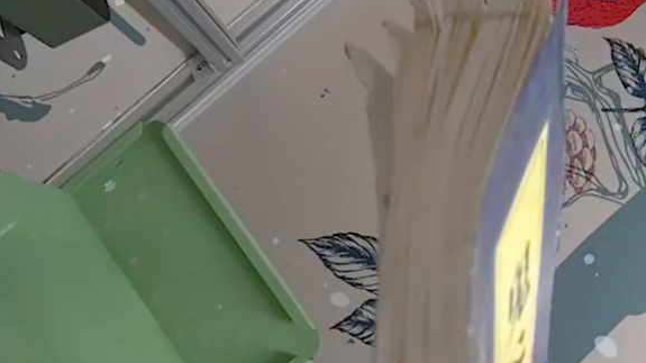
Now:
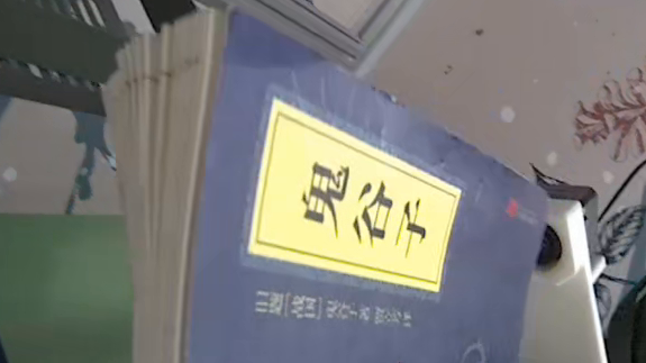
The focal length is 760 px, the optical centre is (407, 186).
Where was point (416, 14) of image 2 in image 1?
[299, 31]
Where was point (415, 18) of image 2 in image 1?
[297, 35]
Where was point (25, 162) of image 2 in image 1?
out of view
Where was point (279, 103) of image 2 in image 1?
moved
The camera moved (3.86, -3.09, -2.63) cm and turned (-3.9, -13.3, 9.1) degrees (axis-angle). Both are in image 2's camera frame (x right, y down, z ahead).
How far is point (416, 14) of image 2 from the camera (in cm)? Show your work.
Match in image 1: (299, 31)
Lens distortion: small, but non-square pixels can throw off triangulation
Depth by eye ≈ 91.3 cm
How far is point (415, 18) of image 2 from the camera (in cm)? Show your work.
Match in image 1: (297, 35)
Lens distortion: small, but non-square pixels can throw off triangulation
Depth by eye ≈ 91.3 cm
